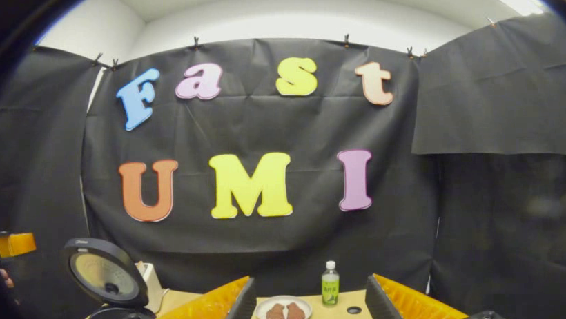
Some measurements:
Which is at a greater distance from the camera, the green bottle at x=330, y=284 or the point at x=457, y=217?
the point at x=457, y=217

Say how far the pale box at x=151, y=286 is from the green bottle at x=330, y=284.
67.5cm

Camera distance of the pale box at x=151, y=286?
58.5cm

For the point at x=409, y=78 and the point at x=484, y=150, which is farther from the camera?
the point at x=409, y=78

